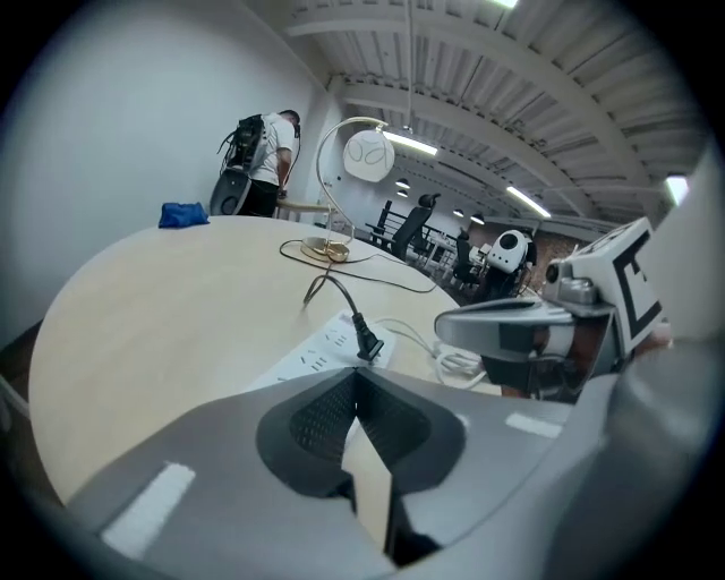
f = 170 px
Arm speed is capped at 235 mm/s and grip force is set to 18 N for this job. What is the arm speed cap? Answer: 235 mm/s
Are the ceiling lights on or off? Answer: on
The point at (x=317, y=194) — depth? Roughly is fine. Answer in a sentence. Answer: Its depth is about 8 ft.
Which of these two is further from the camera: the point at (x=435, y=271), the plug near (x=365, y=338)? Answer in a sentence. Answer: That would be the point at (x=435, y=271).
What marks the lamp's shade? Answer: dark curved looping lines
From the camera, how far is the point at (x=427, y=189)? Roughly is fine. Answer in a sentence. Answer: I'd say 13 ft.
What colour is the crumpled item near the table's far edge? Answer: The crumpled item is blue.
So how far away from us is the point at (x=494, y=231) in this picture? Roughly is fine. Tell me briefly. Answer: Maybe 13 ft.
